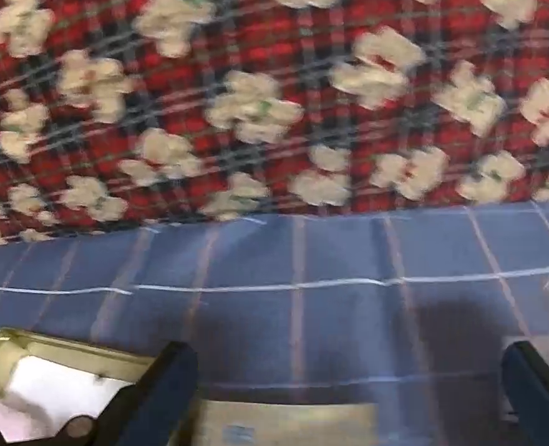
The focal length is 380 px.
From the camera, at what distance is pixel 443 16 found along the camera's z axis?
25.7 cm

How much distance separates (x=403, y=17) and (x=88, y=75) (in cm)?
26.7

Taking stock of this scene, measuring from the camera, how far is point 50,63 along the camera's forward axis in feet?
0.905

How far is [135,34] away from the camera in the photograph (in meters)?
0.267

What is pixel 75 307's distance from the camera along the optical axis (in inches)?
12.97

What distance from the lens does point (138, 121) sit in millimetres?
320

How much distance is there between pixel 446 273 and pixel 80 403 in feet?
1.044

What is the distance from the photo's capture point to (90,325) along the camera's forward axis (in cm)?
30.8

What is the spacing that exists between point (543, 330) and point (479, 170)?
18.9 centimetres

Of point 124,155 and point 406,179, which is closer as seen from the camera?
point 124,155

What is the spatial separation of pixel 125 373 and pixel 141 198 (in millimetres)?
191

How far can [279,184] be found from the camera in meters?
0.373

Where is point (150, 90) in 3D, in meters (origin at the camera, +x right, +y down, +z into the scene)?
(-0.110, -0.112, 0.302)

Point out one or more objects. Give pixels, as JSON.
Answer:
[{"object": "gold tin", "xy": [4, 349]}]

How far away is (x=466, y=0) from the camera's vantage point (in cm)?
24.6

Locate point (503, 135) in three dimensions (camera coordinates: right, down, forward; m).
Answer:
(0.228, -0.093, 0.329)

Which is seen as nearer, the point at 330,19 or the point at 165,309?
the point at 330,19

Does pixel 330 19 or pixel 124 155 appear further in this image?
pixel 124 155
